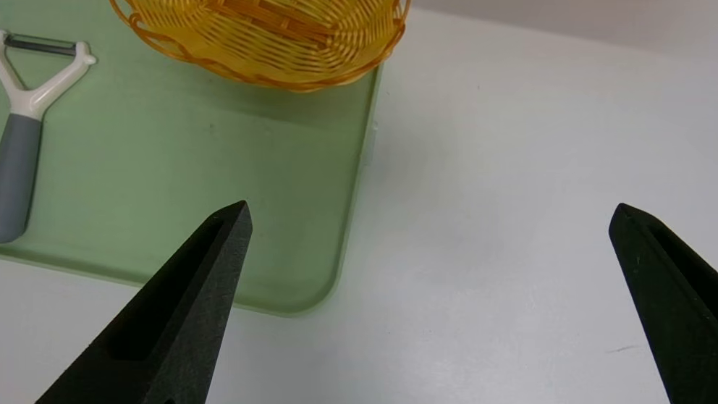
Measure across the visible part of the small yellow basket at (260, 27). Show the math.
Real size ≈ 15.9 cm
Edges: (136, 34), (402, 34)
Size in pixels = 402 − 136 = 266 px
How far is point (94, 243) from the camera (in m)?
0.32
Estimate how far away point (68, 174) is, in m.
0.33
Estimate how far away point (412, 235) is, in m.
0.32
